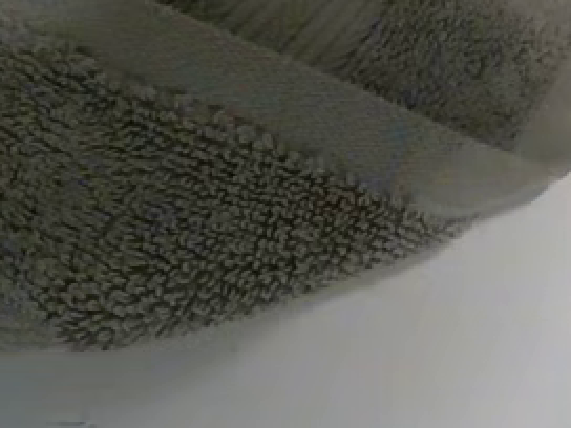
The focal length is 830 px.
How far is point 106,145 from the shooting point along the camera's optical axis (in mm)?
185

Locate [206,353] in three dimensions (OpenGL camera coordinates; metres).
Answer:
(-0.015, -0.028, -0.179)

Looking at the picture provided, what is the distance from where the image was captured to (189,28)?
19.7 centimetres

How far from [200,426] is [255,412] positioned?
0.039 feet

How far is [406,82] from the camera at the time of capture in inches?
7.95

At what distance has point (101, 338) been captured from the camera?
17.2cm

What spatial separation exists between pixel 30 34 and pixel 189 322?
0.232 feet

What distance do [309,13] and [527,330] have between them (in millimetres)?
99

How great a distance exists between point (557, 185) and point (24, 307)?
146 millimetres

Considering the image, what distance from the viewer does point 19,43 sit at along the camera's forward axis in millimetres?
184

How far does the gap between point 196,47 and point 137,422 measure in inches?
3.26

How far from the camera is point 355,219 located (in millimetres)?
194

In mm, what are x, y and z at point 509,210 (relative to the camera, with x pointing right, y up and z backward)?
(61, 1, -224)

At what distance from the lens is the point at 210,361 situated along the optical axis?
0.589 ft

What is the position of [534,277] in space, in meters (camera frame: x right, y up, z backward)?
(0.067, -0.018, -0.221)

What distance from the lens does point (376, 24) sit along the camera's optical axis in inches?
8.07

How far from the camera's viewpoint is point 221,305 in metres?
0.183
